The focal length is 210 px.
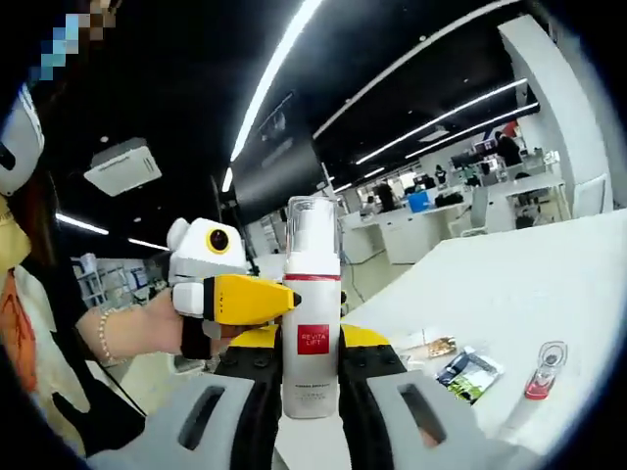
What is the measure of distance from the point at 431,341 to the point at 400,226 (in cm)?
262.3

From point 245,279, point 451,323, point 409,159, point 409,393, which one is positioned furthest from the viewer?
point 409,159

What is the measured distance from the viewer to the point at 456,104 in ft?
9.87

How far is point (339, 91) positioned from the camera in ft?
7.98

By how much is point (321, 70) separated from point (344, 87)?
0.53m

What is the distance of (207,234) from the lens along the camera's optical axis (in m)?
0.19

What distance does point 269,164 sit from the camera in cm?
74.6

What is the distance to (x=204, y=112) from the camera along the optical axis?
6.463 ft

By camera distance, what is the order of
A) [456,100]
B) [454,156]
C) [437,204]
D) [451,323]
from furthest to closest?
[454,156], [456,100], [437,204], [451,323]

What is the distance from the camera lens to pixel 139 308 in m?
0.16

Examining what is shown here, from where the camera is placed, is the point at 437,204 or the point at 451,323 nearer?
the point at 451,323

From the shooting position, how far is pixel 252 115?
2045 mm

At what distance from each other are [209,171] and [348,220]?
279.5 cm

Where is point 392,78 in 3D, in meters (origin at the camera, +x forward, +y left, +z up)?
(2.281, -1.236, 2.377)

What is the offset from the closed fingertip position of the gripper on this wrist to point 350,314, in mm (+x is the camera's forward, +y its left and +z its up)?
(553, -128, -221)

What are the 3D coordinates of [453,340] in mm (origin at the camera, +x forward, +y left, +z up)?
(335, -316, -232)

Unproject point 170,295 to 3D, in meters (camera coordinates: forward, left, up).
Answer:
(0.158, 0.131, -0.056)

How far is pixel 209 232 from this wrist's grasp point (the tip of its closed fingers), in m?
0.14

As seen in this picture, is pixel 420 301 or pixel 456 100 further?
pixel 456 100

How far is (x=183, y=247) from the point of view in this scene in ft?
0.56

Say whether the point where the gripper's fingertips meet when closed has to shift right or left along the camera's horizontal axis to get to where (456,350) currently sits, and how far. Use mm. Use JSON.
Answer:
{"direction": "right", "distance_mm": 293}

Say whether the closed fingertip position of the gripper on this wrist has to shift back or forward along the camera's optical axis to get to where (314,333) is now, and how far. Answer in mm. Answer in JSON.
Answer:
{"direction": "back", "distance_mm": 39}

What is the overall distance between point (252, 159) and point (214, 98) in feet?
5.95

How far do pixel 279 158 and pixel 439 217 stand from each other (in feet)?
8.64

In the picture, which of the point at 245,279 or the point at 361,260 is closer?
the point at 245,279

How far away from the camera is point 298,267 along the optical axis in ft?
0.31

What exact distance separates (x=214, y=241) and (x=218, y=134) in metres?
3.01
